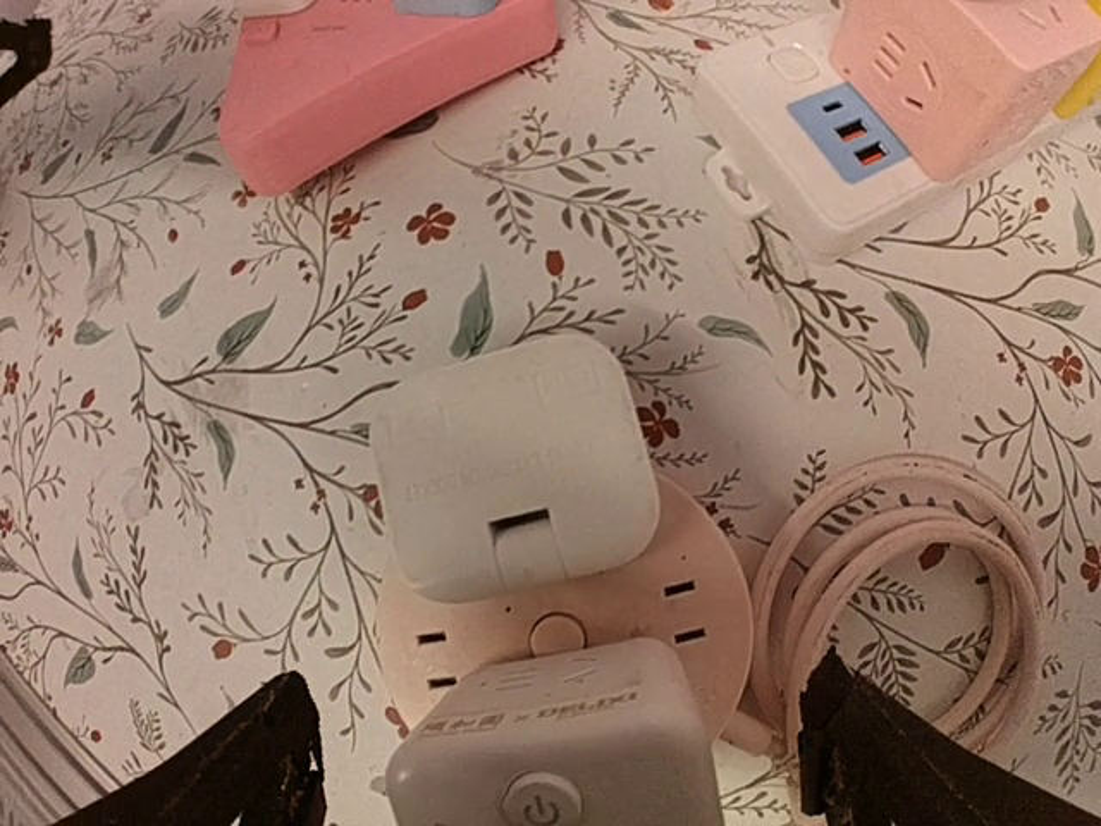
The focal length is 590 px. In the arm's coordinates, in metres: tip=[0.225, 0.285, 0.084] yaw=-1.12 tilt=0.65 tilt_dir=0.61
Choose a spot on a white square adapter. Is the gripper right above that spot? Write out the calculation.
White square adapter: pixel (590, 735)
Spot straight below the gripper: (561, 709)
Offset right in the image ≈ 0.006 m
Offset up in the image ≈ -0.001 m
Image right, in the arm's axes = (cos(yaw), sin(yaw)) = (cos(-1.12), sin(-1.12)) = (0.436, -0.900)
Image up, in the arm's axes = (-sin(yaw), cos(yaw)) = (0.900, 0.436)
Move = offset right × image right + offset up × image up = 0.006 × (0.436, -0.900) + (-0.001) × (0.900, 0.436) = (0.002, -0.006) m
Target = tip + move = (0.225, 0.285) + (0.002, -0.006) = (0.227, 0.279) m
Distance to move = √(0.002² + (-0.006)²) = 0.006 m
Lined up (within 0.02 m)? 0.006 < 0.02, so yes
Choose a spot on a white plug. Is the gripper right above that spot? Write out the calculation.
White plug: pixel (518, 482)
Spot straight below the gripper: (561, 709)
Offset right in the image ≈ -0.012 m
Offset up in the image ≈ 0.042 m
Image right, in the arm's axes = (cos(yaw), sin(yaw)) = (cos(-1.12), sin(-1.12)) = (0.436, -0.900)
Image up, in the arm's axes = (-sin(yaw), cos(yaw)) = (0.900, 0.436)
Move = offset right × image right + offset up × image up = -0.012 × (0.436, -0.900) + 0.042 × (0.900, 0.436) = (0.033, 0.029) m
Target = tip + move = (0.225, 0.285) + (0.033, 0.029) = (0.258, 0.314) m
Distance to move = √(0.033² + 0.029²) = 0.044 m
Lined up (within 0.02 m)? 0.044 ≥ 0.02, so no
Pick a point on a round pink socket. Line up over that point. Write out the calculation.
Round pink socket: pixel (678, 594)
Spot straight below the gripper: (561, 709)
Offset right in the image ≈ 0.024 m
Offset up in the image ≈ 0.014 m
Image right, in the arm's axes = (cos(yaw), sin(yaw)) = (cos(-1.12), sin(-1.12)) = (0.436, -0.900)
Image up, in the arm's axes = (-sin(yaw), cos(yaw)) = (0.900, 0.436)
Move = offset right × image right + offset up × image up = 0.024 × (0.436, -0.900) + 0.014 × (0.900, 0.436) = (0.023, -0.015) m
Target = tip + move = (0.225, 0.285) + (0.023, -0.015) = (0.248, 0.270) m
Distance to move = √(0.023² + (-0.015)²) = 0.027 m
Lined up to begin with (within 0.02 m)? 0.027 ≥ 0.02, so no
